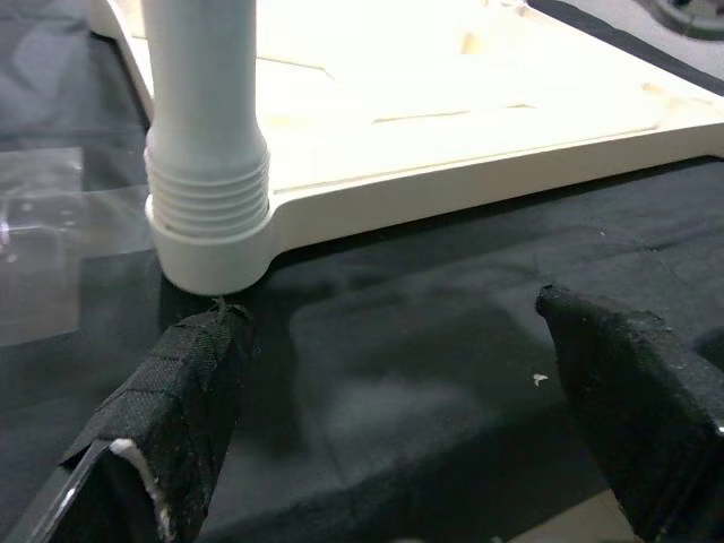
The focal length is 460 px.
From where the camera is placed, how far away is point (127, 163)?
268mm

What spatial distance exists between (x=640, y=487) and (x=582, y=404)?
1.8 cm

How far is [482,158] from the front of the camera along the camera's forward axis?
266 millimetres

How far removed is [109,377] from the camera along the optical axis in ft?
0.57

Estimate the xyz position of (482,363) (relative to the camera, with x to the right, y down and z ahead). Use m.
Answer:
(0.052, 0.041, 0.206)

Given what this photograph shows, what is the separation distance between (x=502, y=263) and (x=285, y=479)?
161mm

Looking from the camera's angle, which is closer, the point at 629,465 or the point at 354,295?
the point at 629,465

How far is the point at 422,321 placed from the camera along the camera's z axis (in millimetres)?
217

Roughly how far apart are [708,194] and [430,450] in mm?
323

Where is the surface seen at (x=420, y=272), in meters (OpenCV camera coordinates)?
(0.028, -0.001, 0.240)

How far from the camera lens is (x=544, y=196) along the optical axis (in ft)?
1.02

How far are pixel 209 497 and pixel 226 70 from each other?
0.12 meters

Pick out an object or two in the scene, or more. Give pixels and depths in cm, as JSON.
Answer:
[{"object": "socket collar", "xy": [209, 187], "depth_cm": 16.6}]

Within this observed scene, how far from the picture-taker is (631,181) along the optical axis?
34.7 centimetres

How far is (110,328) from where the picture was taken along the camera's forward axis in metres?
0.19

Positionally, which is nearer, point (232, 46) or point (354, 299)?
point (232, 46)

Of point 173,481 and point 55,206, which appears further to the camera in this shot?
point 55,206

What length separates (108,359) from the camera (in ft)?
0.59
